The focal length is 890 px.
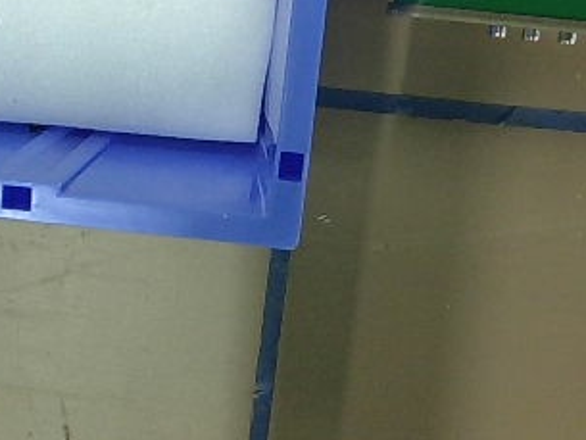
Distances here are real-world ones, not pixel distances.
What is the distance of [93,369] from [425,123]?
21.8cm

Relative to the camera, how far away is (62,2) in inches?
15.56

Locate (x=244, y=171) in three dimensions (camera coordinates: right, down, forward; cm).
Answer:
(-2.1, -2.1, 39.0)

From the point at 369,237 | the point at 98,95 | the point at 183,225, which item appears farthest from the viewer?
the point at 369,237

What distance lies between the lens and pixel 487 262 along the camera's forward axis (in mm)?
472

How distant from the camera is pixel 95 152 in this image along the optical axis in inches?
14.93

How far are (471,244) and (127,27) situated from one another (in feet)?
0.68

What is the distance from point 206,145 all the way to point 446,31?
131mm

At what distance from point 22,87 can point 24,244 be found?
9.5 centimetres

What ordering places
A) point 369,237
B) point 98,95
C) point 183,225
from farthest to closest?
point 369,237, point 98,95, point 183,225

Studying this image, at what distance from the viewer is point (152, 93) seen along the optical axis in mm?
409

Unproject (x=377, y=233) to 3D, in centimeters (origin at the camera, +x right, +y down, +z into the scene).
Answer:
(4.3, 0.7, 46.5)

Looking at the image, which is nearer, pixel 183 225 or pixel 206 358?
pixel 183 225

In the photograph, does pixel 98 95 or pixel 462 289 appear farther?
pixel 462 289

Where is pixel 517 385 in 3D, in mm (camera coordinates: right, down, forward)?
(117, 86, 488)

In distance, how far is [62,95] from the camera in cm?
40.6

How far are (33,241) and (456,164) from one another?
22.2cm

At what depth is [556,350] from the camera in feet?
1.59

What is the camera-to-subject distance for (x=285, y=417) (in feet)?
1.60

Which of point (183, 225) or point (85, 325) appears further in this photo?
point (85, 325)

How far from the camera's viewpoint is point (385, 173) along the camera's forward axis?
1.503ft

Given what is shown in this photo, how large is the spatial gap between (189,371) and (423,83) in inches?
7.65

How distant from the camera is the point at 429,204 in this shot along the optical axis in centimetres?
46.3
